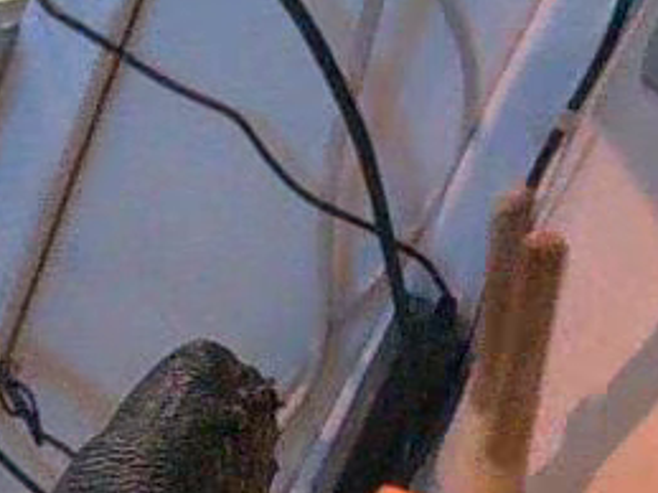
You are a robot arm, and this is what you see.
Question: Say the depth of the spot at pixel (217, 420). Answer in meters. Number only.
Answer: 0.087

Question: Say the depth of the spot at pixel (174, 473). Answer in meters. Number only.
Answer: 0.078

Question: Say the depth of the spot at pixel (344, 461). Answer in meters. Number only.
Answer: 0.480

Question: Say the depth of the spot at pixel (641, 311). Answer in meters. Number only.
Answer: 0.311

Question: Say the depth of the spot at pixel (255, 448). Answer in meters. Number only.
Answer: 0.095

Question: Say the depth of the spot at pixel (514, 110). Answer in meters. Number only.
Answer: 0.468

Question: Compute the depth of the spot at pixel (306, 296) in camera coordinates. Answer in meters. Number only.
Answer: 0.500

